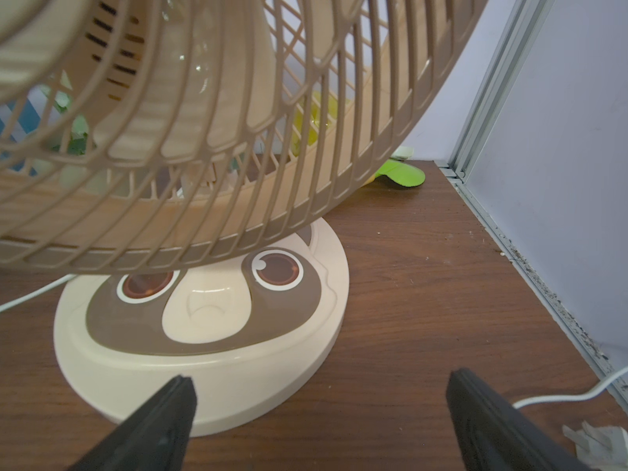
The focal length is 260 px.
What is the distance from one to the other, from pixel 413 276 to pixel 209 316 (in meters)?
0.188

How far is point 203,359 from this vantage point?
0.521 ft

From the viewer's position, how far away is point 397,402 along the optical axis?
0.586 feet

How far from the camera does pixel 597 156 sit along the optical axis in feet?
0.912

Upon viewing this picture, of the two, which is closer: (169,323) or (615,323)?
(169,323)

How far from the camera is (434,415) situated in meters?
0.175

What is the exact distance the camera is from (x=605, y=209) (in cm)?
26.9

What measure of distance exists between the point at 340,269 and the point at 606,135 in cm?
29.9

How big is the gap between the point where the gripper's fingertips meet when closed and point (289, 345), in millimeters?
78

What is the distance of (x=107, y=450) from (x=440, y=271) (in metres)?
0.271

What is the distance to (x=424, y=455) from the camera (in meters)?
0.159

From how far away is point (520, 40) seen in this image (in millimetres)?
365

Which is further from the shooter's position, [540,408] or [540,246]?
[540,246]

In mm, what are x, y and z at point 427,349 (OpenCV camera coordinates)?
(88, 82, 207)

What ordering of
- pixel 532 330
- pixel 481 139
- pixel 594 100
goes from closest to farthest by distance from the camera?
1. pixel 532 330
2. pixel 594 100
3. pixel 481 139

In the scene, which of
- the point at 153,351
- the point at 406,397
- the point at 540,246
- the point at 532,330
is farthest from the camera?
the point at 540,246

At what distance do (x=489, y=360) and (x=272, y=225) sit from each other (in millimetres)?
198

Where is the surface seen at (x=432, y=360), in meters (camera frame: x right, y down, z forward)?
(0.089, 0.087, 0.201)

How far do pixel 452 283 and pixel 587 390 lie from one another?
0.354 feet

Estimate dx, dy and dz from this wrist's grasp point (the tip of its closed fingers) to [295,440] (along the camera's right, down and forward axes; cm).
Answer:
(-0.9, 6.5, 6.4)

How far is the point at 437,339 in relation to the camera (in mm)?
213

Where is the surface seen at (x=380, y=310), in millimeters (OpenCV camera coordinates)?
(58, 60, 230)

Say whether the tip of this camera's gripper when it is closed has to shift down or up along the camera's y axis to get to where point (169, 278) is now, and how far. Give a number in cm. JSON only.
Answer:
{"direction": "up", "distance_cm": 2.1}

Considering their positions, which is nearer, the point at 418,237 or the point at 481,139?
the point at 418,237

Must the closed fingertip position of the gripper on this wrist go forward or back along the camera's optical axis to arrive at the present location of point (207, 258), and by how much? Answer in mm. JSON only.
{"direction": "forward", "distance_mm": 21}

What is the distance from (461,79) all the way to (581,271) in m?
0.288

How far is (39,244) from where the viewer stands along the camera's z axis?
88 millimetres
